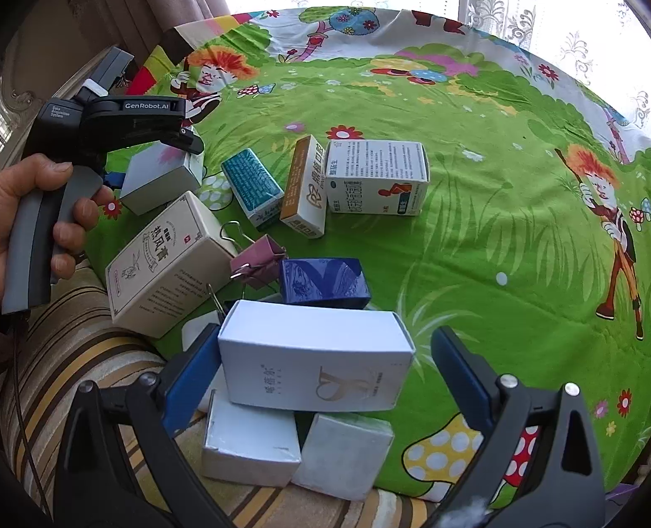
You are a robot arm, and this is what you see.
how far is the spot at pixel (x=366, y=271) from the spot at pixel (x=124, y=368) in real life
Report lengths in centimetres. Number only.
18.6

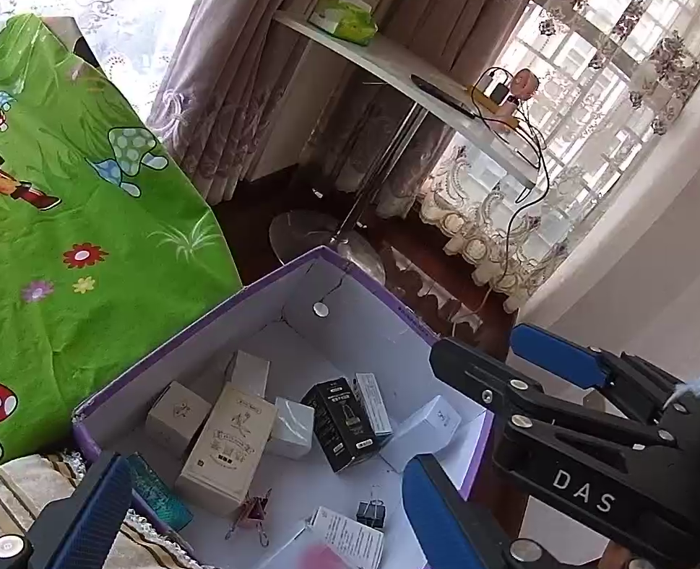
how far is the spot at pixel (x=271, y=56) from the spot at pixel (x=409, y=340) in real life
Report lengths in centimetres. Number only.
88.8

